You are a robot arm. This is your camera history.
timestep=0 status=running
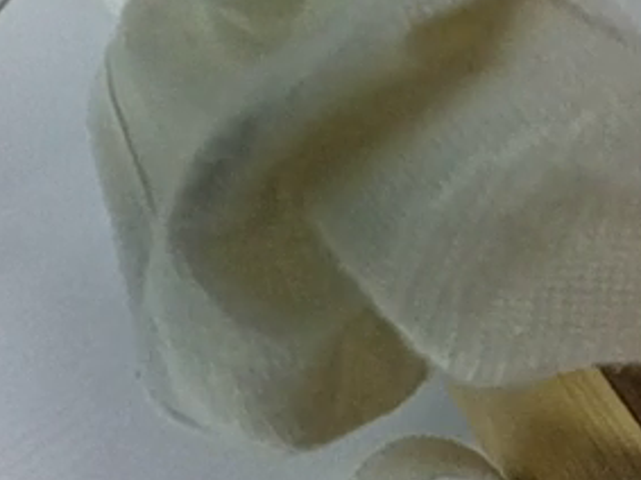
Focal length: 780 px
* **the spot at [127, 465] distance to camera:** 0.176 meters.
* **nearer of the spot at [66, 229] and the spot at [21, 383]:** The spot at [21, 383].
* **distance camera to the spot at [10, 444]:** 0.182 meters.
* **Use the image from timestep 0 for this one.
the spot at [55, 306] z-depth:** 0.209 meters.
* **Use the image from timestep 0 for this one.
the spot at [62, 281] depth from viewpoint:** 0.214 meters.
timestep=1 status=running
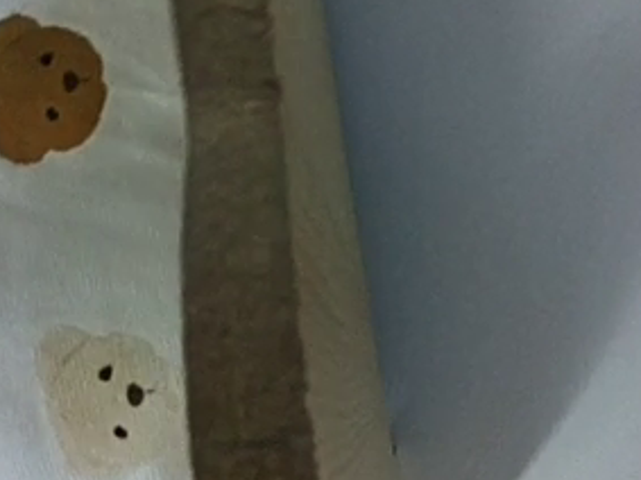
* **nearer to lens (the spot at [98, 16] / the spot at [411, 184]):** The spot at [98, 16].
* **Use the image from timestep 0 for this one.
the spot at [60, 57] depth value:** 0.284 meters.
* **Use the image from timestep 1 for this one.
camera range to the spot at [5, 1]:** 0.193 meters.
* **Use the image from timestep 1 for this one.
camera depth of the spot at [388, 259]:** 0.320 meters.
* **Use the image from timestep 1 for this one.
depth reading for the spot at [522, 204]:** 0.317 meters.
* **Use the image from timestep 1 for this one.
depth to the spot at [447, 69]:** 0.331 meters.
